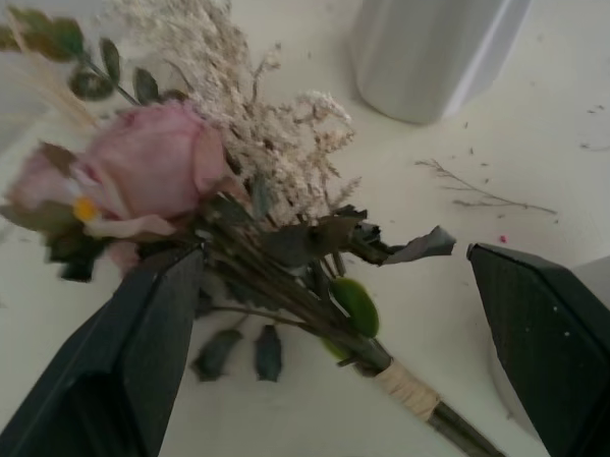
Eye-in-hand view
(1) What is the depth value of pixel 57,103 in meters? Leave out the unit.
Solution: 0.19
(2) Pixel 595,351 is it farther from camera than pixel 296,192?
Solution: no
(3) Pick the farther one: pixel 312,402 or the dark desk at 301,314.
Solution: not in this picture
